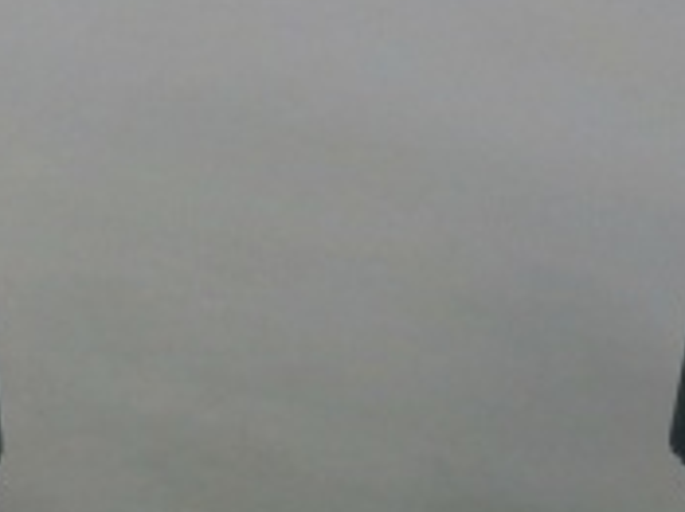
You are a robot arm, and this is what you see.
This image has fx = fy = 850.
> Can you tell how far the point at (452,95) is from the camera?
Looks like 16.6cm.
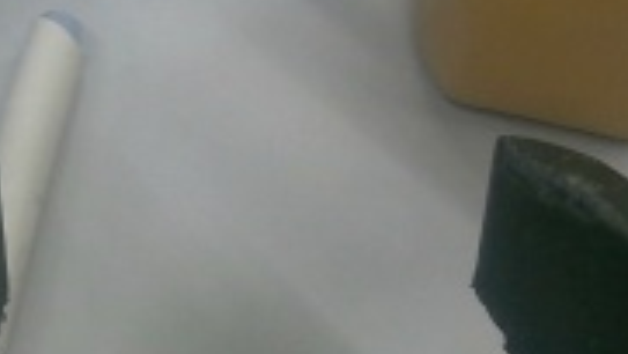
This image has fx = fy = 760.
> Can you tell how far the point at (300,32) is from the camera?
Looks like 17.9cm.
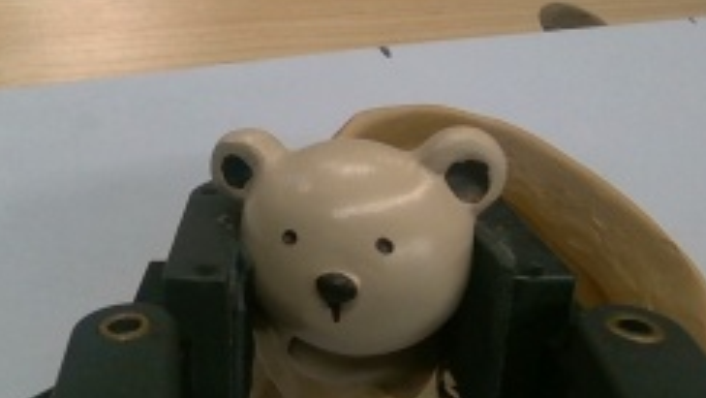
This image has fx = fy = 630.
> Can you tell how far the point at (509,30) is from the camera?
Looks like 33.9cm.
